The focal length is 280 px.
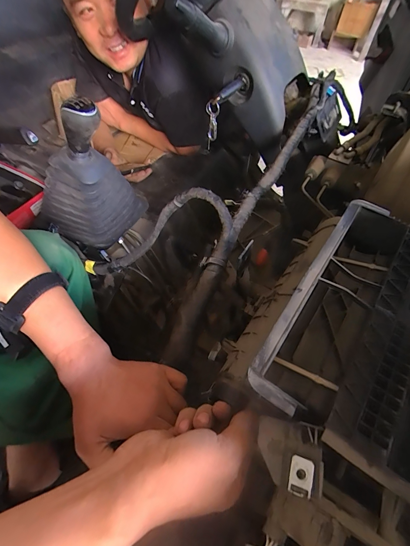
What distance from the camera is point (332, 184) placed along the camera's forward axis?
51.0 centimetres

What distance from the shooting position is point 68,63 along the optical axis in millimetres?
1001

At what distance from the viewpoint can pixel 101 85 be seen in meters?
0.817

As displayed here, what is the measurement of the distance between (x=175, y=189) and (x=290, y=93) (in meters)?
0.397

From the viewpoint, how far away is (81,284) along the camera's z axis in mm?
447

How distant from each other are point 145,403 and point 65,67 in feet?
3.955

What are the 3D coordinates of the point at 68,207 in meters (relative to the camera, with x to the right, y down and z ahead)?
(-0.242, -0.116, 0.501)

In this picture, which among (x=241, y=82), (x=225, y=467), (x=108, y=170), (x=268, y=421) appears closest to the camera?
(x=225, y=467)

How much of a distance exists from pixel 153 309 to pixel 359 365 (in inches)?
18.45

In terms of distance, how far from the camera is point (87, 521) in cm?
17.4

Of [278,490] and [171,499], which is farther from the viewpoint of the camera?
[278,490]

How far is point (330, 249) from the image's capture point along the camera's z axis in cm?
30.3

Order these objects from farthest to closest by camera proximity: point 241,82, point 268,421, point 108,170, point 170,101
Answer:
point 170,101
point 241,82
point 108,170
point 268,421

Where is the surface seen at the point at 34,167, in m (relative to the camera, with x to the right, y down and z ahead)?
(-0.432, -0.268, 0.718)

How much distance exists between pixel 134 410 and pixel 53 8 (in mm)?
1261

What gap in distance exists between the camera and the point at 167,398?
0.309 metres

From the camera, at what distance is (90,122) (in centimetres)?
38.8

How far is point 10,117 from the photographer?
0.882m

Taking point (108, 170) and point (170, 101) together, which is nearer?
point (108, 170)

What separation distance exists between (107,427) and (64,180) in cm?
38.7

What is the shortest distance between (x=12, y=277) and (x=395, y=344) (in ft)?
1.278

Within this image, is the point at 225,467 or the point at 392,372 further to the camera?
the point at 392,372

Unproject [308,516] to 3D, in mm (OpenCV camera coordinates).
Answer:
(78, 183, 211)
